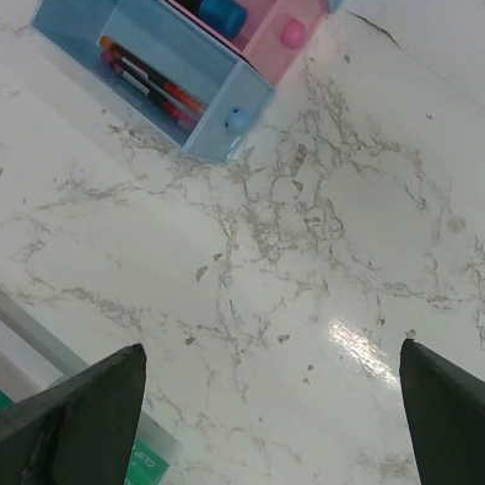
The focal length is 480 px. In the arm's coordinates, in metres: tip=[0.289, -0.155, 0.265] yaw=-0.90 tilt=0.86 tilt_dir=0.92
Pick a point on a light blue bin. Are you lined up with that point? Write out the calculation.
Light blue bin: at (141, 22)
Going straight down, the gripper lands at: (358, 297)
Error right in the image ≈ -0.183 m
Error up in the image ≈ 0.234 m
Image right, in the arm's axes = (cos(yaw), sin(yaw)) = (cos(-0.90), sin(-0.90)) = (0.622, -0.783)
Image up, in the arm's axes = (-sin(yaw), cos(yaw)) = (0.783, 0.622)
Move = error right × image right + error up × image up = -0.183 × (0.622, -0.783) + 0.234 × (0.783, 0.622) = (0.069, 0.289) m
New position = tip + move = (0.289, -0.155) + (0.069, 0.289) = (0.358, 0.134) m
Length of the move = √(0.069² + 0.289²) = 0.297 m
Lined up (within 0.02 m)? 0.297 ≥ 0.02, so no
